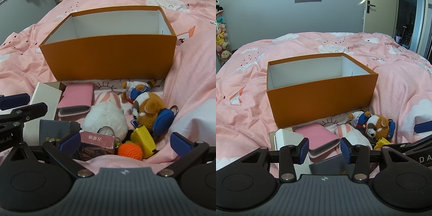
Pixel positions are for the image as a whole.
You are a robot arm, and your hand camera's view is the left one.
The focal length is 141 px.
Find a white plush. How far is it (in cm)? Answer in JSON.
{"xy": [106, 118], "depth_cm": 23.4}
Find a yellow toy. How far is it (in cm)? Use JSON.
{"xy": [143, 140], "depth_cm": 22.2}
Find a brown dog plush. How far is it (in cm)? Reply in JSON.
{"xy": [148, 108], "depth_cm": 23.5}
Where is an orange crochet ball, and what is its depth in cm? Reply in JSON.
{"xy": [130, 150], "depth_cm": 21.0}
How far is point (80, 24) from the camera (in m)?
0.404
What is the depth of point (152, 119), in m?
0.240
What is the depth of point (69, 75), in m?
0.319
